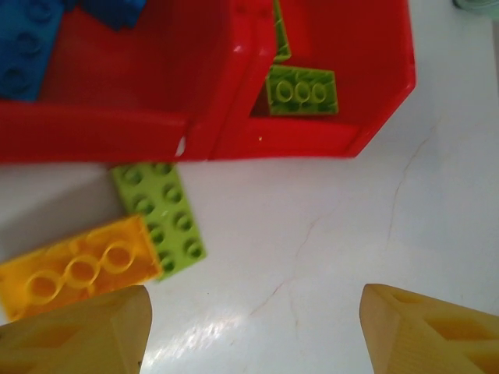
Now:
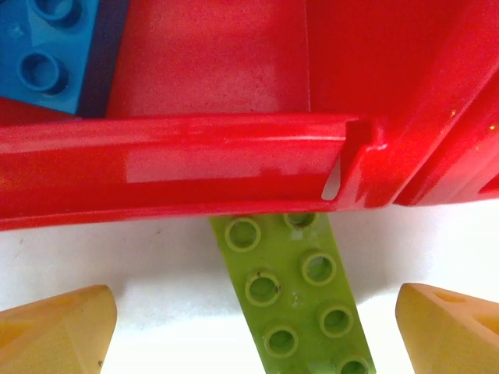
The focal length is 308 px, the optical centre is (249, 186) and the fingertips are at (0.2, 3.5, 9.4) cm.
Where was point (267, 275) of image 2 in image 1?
[148, 198]
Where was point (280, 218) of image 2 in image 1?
[152, 169]
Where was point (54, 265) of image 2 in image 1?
out of view
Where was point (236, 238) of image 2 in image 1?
[129, 179]
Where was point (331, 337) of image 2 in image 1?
[183, 233]
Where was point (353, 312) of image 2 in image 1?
[193, 219]
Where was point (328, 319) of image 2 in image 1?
[181, 224]
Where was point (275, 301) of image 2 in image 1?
[152, 213]
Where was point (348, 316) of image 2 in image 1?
[191, 222]
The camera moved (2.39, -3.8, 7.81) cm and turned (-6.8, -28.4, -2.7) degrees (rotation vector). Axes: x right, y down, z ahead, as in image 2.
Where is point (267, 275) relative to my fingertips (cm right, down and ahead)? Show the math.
Same point in image 1: (148, 198)
Lens distortion: small
With the camera's turn undone = (148, 198) rotated by (6.8, 28.4, 2.7) degrees = (305, 160)
Parallax in y = 160 − 275 = -115 px
Pixels from centre = 160 − 186 = -26 px
Depth = (focal length × move down − pixels from centre × move ahead) / parallax = (308 × (-3.8) − (-26) × 7.81) / (-115) = (-1170.4 − (-203.06)) / (-115) = -967.34 / (-115) = 8.4 cm
Right of the camera = (x − centre x) × depth / focal length = (267 − 249) × 8.4 / 308 = 0.5 cm
Down from the camera = (y − centre y) × depth / focal length = (275 − 186) × 8.4 / 308 = 2.4 cm
From the fingertips = (right, down, depth) − fingertips = (0.5, 2.4, 8.4) − (0.2, 3.5, 9.4) = (0.3, -1.1, -1.0) cm
Between the fingers? maybe
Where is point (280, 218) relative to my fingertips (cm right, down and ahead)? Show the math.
Same point in image 1: (152, 169)
Lens distortion: small
With the camera's turn undone = (152, 169) rotated by (6.8, 28.4, 2.7) degrees = (310, 131)
Parallax in y = 131 − 218 = -87 px
Pixels from centre = 131 − 186 = -55 px
Depth = (focal length × move down − pixels from centre × move ahead) / parallax = (308 × (-3.8) − (-55) × 7.81) / (-87) = (-1170.4 − (-429.55)) / (-87) = -740.85 / (-87) = 8.5 cm
Right of the camera = (x − centre x) × depth / focal length = (280 − 249) × 8.5 / 308 = 0.9 cm
Down from the camera = (y − centre y) × depth / focal length = (218 − 186) × 8.5 / 308 = 0.9 cm
From the fingertips = (right, down, depth) − fingertips = (0.9, 0.9, 8.5) − (0.2, 3.5, 9.4) = (0.7, -2.6, -0.9) cm
Between the fingers? no
